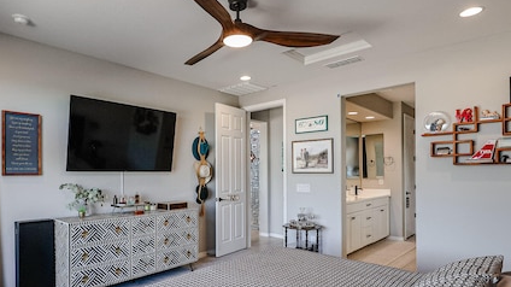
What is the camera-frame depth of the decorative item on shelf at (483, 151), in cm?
296.7
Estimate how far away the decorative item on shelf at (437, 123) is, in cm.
326.7
